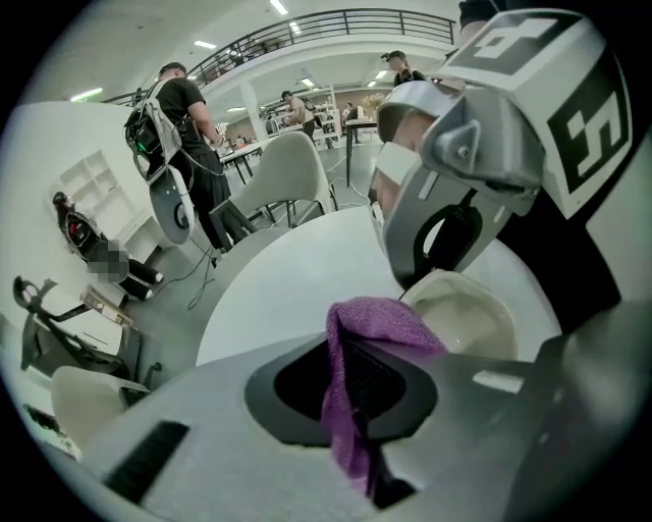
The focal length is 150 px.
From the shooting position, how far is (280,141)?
1.689 ft

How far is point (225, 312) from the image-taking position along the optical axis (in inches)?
7.09

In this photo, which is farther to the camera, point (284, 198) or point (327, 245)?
point (284, 198)

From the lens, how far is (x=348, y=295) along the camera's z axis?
177mm

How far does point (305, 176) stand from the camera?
1.841 feet

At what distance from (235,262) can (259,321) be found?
51.2 cm

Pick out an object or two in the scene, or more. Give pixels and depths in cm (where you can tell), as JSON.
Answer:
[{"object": "cloth", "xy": [371, 336], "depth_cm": 9.7}, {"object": "mug", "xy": [464, 311]}, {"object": "chair", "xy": [289, 168], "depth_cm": 56.5}]

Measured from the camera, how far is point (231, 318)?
0.573 ft

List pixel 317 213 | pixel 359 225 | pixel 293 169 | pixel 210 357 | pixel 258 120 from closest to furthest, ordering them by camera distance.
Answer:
pixel 210 357 → pixel 359 225 → pixel 317 213 → pixel 293 169 → pixel 258 120

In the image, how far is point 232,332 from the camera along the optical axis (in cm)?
16.3

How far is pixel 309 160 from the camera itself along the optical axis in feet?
1.706

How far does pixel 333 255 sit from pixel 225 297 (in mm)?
170

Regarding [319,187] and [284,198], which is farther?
[284,198]

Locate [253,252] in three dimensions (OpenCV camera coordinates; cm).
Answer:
(-32.6, -2.1, 59.2)

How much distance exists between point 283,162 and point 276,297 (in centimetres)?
58.8

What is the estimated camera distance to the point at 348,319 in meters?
0.101

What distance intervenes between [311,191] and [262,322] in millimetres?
523

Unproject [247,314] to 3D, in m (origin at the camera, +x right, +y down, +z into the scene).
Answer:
(-0.111, 0.074, 0.178)
